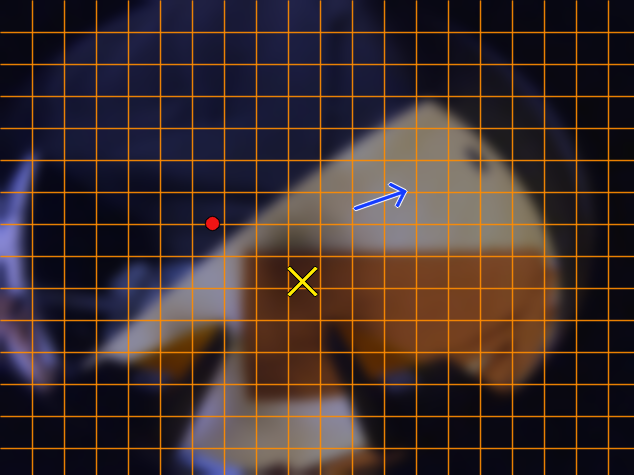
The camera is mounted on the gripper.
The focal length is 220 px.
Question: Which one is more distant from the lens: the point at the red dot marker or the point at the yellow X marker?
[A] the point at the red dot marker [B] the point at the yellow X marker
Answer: A

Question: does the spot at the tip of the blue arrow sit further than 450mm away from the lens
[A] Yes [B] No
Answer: B

